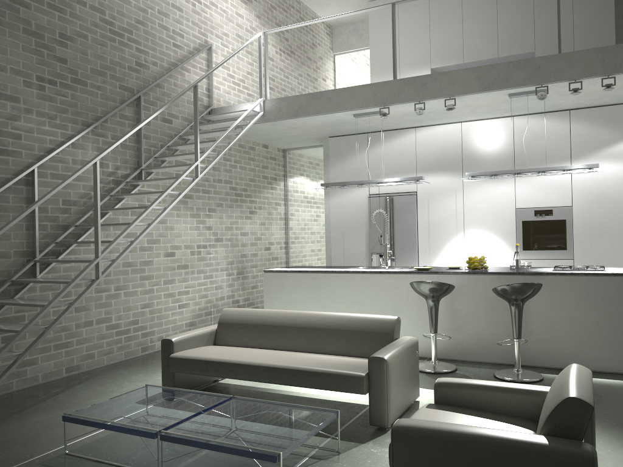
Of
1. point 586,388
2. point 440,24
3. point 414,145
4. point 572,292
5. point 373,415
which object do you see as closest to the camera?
point 586,388

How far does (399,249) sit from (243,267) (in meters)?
2.46

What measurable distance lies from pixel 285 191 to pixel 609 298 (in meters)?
5.84

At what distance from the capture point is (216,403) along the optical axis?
373 centimetres

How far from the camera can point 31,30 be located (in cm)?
534

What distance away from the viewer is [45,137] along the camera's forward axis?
5454 millimetres

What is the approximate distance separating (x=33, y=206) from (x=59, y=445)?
1.84 meters

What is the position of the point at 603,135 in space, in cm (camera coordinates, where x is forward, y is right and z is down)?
(691, 374, -126)

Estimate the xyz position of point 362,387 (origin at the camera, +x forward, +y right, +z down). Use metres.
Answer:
(3.83, 0.36, 1.09)

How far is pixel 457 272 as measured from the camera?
5884 mm

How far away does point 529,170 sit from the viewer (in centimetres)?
615

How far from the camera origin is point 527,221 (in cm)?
733

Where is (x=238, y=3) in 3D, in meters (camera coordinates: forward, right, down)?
(8.61, -1.16, -3.67)

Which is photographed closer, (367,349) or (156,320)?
(367,349)

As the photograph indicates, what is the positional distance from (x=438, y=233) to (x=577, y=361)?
293cm

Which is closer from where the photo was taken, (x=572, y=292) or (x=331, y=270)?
(x=572, y=292)

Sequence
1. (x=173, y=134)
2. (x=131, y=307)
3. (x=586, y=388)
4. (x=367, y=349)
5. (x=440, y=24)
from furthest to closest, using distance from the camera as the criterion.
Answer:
(x=440, y=24)
(x=173, y=134)
(x=131, y=307)
(x=367, y=349)
(x=586, y=388)

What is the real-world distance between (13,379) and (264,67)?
4.87 metres

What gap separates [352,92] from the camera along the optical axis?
6862 millimetres

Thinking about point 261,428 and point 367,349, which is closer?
point 261,428

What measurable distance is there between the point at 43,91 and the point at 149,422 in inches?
147

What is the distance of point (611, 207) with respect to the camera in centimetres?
688

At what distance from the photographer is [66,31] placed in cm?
570
